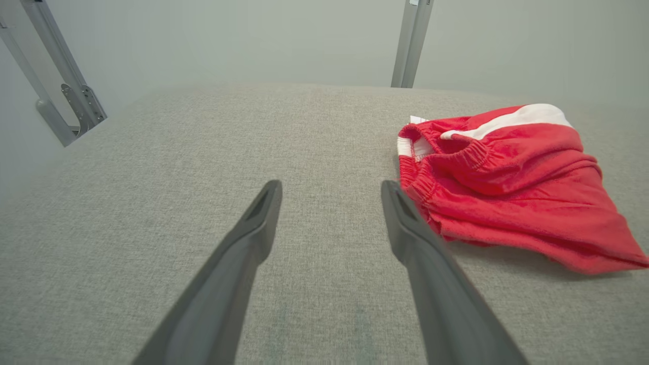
The distance of the surface at (298, 214) from the surface at (235, 303) is about 13.9 centimetres.
Relative to the camera, the surface at (235, 303) sits at a depth of 6.4 centimetres.
The depth of the surface at (298, 214) is 20.3 centimetres.
The surface at (430, 101) appears at a camera distance of 37.7 centimetres.
Measured from the camera, the surface at (386, 155) is 26.1 centimetres away.
The scene depth at the surface at (302, 285) is 16.4 centimetres.
